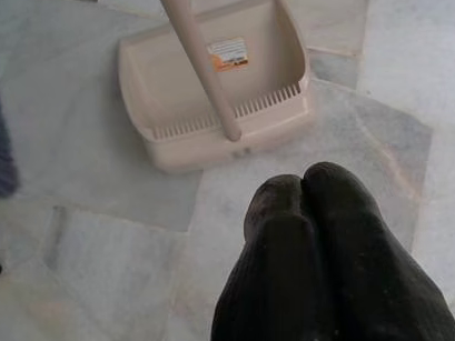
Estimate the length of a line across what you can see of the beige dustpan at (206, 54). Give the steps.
Actual span: about 26.1 cm
Endpoints: (119, 64), (301, 44)
Span in the image = sqrt((301 - 119)^2 + (64 - 44)^2) = 183 px
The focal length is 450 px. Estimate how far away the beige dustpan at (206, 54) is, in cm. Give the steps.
Depth = focal length * actual span / span in the image = 450 * 26.1 / 183 = 64.2 cm
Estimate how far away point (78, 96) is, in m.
0.686
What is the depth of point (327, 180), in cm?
8.6
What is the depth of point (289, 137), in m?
0.634
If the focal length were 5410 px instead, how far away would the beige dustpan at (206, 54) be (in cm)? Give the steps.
Depth = focal length * actual span / span in the image = 5410 * 26.1 / 183 = 771.6 cm
